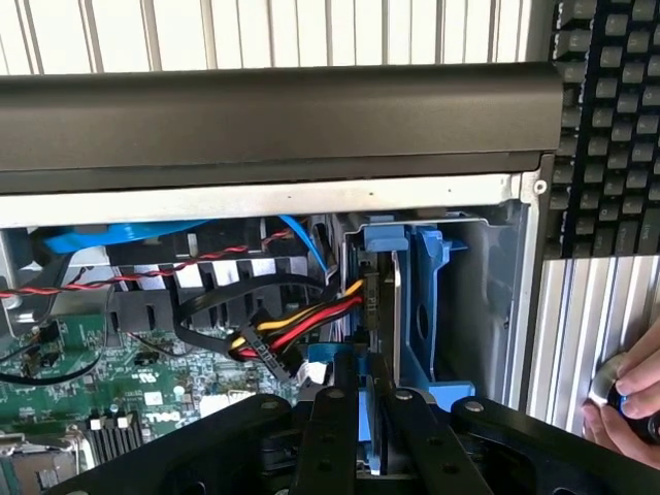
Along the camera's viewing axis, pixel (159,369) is 32.3 centimetres out.
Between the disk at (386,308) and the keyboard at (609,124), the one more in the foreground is the disk.
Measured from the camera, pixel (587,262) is 34.9 centimetres away.
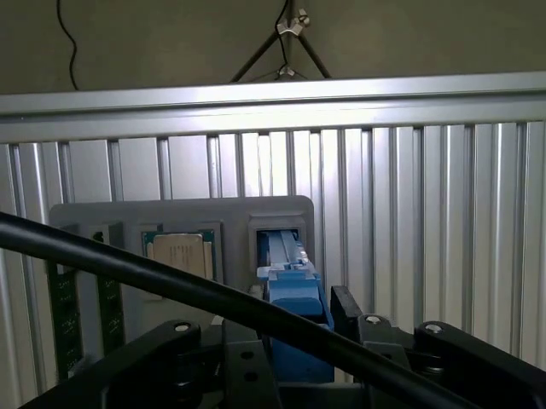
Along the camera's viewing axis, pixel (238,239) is 25.6 centimetres out.
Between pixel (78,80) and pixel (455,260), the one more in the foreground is pixel (455,260).
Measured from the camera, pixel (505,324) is 27.2 centimetres away.
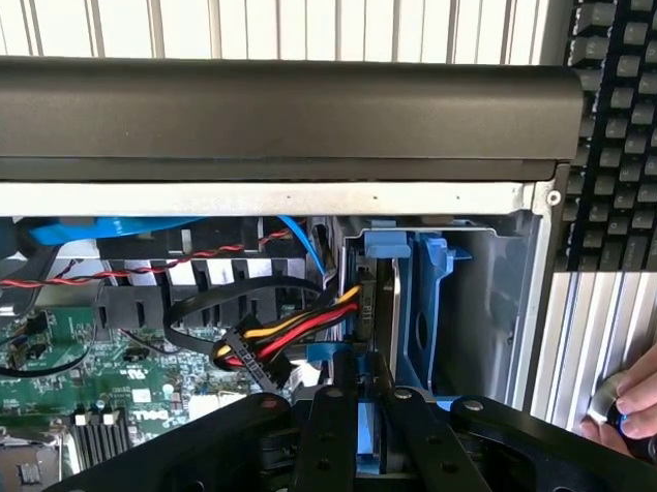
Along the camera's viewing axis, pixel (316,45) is 28.7 centimetres out.
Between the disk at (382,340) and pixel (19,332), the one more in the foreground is the disk at (382,340).
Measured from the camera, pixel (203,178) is 13.0 centimetres away.
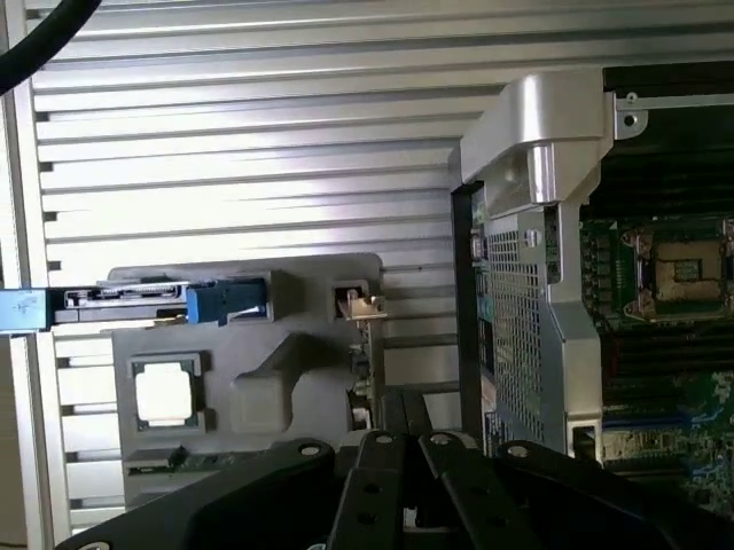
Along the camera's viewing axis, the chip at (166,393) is 34.5 centimetres out.
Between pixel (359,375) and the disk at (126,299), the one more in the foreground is the disk at (126,299).
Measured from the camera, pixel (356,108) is 36.0 centimetres away.
